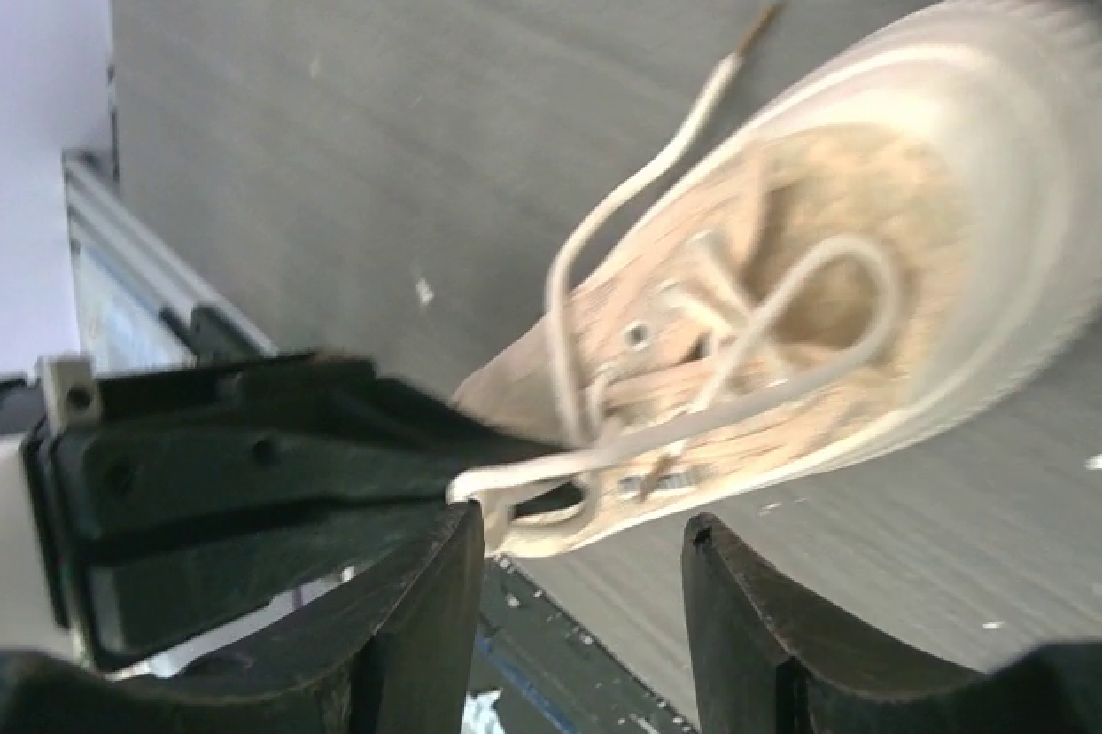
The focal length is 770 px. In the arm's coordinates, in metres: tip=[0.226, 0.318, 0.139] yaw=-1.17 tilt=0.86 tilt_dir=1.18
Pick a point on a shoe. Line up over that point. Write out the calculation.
Shoe: pixel (893, 243)
Going straight down, the gripper lands at: (762, 436)
Offset right in the picture: about 0.029 m
Offset up in the picture: about 0.052 m
Picture right, in the arm's axes = (cos(yaw), sin(yaw)) = (cos(-1.17), sin(-1.17)) = (0.390, -0.921)
Picture up, in the arm's axes = (-sin(yaw), cos(yaw)) = (0.921, 0.390)
Move = offset right * picture right + offset up * picture up = 0.029 * (0.390, -0.921) + 0.052 * (0.921, 0.390) = (0.059, -0.006) m
Target = tip + move = (0.226, 0.318) + (0.059, -0.006) = (0.285, 0.312) m
Distance to move = sqrt(0.059^2 + (-0.006)^2) = 0.059 m
Already lined up (within 0.02 m)? 0.059 >= 0.02, so no
